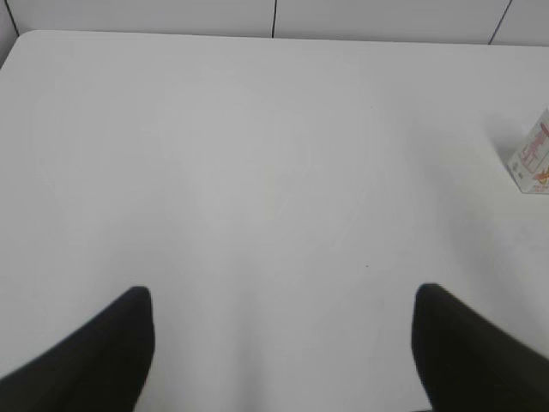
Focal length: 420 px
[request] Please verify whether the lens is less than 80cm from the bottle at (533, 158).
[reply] Yes
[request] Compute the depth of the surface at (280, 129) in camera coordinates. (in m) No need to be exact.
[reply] Its depth is about 0.54m.
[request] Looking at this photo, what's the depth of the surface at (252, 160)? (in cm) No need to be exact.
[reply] The surface at (252, 160) sits about 50cm away.
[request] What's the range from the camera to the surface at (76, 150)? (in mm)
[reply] It's about 481mm away.
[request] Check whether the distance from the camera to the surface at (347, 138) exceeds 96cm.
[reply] No
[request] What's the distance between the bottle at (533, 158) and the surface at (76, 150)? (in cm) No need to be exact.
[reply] My estimate is 52cm.
